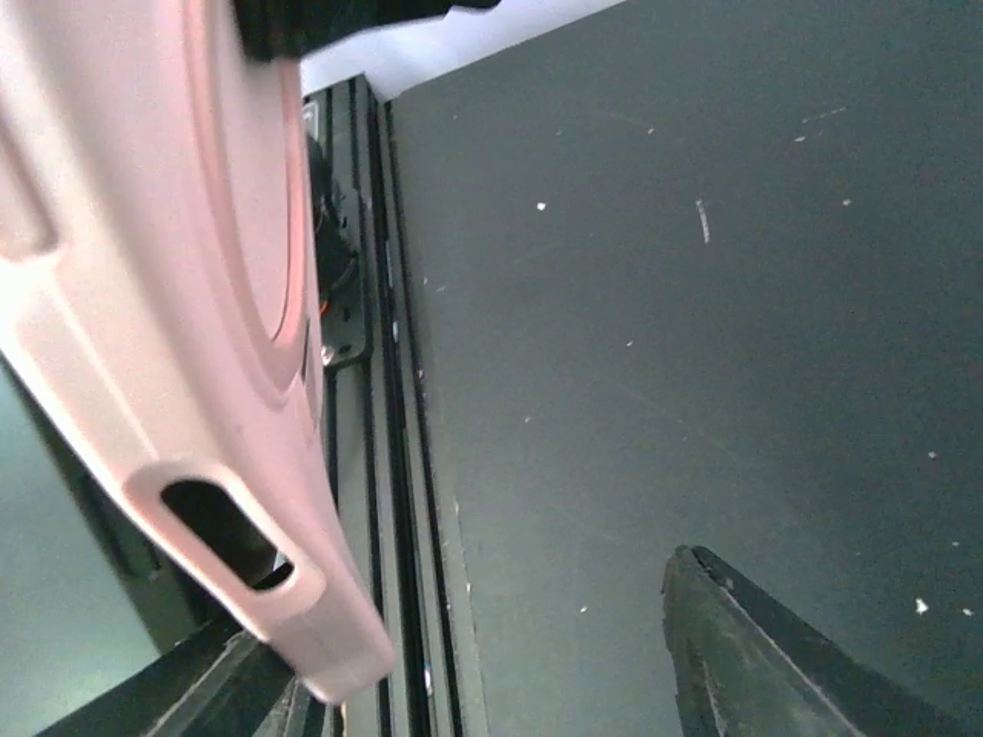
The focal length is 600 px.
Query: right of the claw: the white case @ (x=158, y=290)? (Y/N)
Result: N
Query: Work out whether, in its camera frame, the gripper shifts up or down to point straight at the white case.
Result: up
